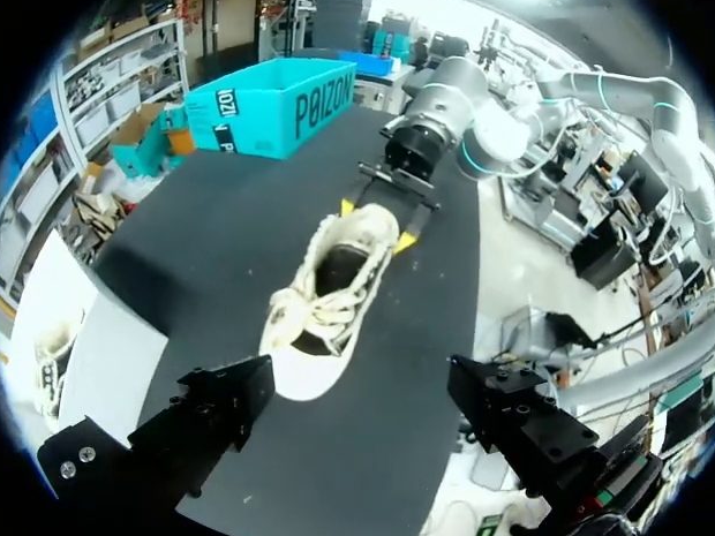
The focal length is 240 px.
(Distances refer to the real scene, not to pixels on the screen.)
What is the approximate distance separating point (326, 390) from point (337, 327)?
0.277 ft

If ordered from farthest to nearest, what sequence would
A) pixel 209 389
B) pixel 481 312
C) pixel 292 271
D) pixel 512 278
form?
pixel 512 278
pixel 481 312
pixel 292 271
pixel 209 389

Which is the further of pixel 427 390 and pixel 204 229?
pixel 204 229

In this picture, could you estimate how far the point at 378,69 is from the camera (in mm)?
1144

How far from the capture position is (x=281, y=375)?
215 mm

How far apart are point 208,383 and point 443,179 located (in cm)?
55.7

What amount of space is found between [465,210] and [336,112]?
0.437 m

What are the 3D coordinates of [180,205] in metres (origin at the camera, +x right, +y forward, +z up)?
(-0.322, 0.348, 0.116)

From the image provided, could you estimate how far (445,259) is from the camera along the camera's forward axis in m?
0.375

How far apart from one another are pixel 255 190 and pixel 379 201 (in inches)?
8.73

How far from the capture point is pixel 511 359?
2.767 feet

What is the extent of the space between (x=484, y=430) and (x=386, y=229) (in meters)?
0.282

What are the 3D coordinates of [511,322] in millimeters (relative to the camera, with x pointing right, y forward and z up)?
(677, 901, -234)

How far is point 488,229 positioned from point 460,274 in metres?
1.485

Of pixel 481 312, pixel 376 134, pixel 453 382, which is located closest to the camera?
pixel 453 382

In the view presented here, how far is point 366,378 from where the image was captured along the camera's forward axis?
10.22 inches

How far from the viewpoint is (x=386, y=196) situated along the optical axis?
1.409ft

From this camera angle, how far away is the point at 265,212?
0.365m

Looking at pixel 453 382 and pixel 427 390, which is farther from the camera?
pixel 427 390

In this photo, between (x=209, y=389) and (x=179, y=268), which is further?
(x=179, y=268)

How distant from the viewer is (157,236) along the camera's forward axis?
30.6 cm

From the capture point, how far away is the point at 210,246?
0.316m

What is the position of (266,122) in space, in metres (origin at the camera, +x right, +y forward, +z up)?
(-0.167, 0.370, 0.269)
